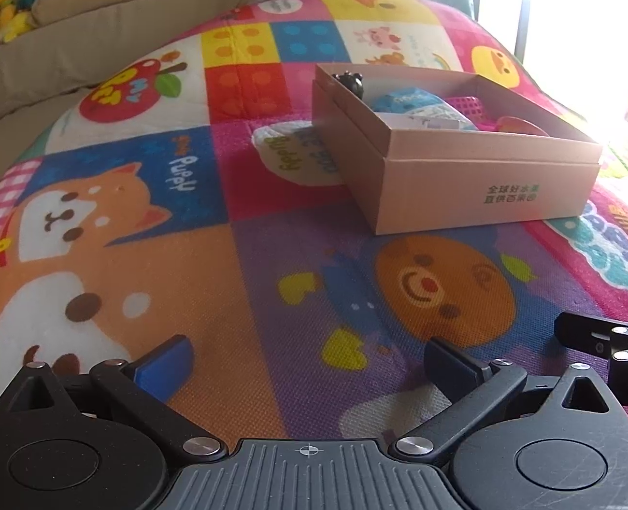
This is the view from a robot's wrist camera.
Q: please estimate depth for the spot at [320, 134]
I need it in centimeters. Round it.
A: From the lens, the spot at [320, 134] is about 33 cm away.
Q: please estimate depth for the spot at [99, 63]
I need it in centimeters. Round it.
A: From the lens, the spot at [99, 63] is about 89 cm away.
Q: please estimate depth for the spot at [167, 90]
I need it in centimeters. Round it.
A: From the lens, the spot at [167, 90] is about 37 cm away.
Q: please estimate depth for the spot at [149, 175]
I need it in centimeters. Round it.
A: From the lens, the spot at [149, 175] is about 28 cm away.
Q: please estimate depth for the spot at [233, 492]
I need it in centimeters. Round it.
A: From the lens, the spot at [233, 492] is about 5 cm away.
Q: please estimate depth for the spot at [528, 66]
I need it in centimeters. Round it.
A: From the lens, the spot at [528, 66] is about 216 cm away.
